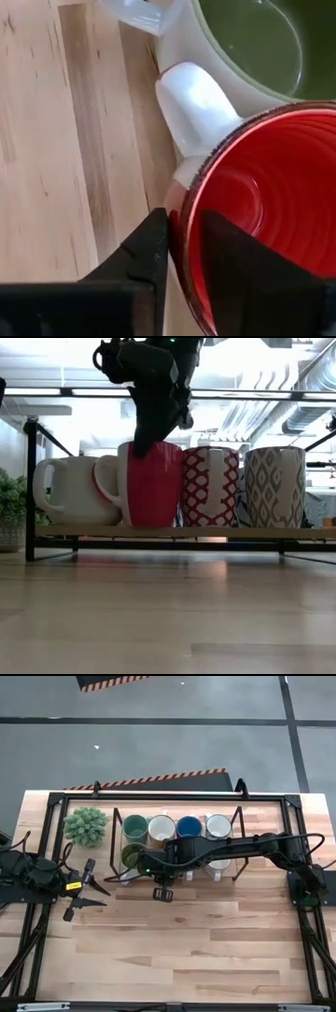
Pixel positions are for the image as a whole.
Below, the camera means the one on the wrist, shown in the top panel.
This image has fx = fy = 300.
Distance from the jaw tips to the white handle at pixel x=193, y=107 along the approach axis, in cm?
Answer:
1.1 cm
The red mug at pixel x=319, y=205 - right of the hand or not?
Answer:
Yes
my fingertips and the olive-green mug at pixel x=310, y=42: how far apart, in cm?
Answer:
14.3 cm
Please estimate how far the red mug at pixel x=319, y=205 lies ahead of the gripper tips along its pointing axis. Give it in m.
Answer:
0.020 m
